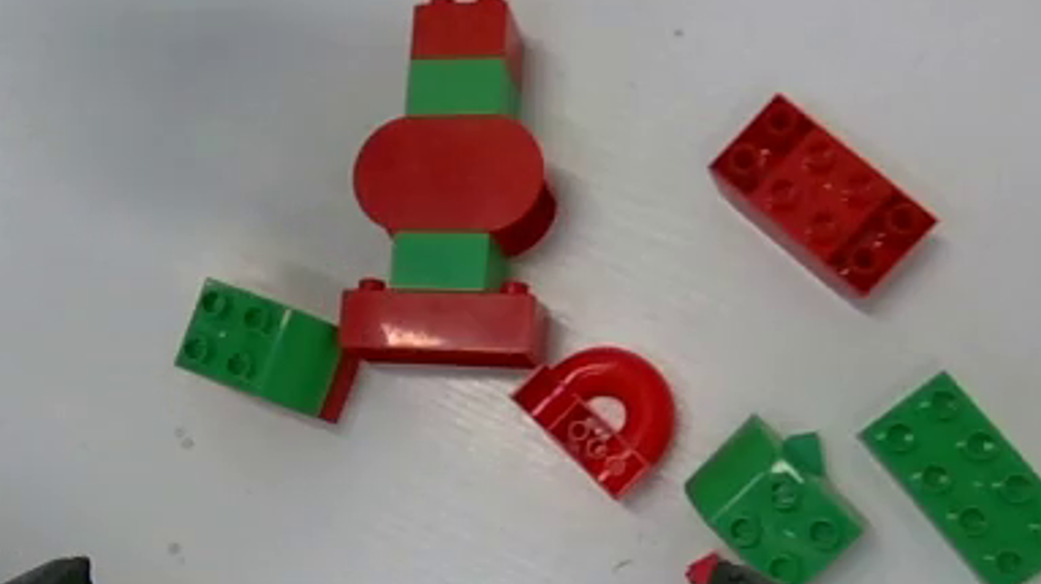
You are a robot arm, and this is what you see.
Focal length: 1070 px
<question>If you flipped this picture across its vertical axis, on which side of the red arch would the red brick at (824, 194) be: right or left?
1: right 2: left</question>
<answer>2</answer>
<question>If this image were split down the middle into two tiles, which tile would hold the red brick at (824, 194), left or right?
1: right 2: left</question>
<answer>1</answer>
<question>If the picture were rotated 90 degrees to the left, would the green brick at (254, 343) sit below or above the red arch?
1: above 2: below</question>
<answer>2</answer>
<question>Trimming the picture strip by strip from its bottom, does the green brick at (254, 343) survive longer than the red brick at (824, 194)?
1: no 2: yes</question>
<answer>1</answer>
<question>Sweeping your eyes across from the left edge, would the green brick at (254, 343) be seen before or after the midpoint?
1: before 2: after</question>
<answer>1</answer>
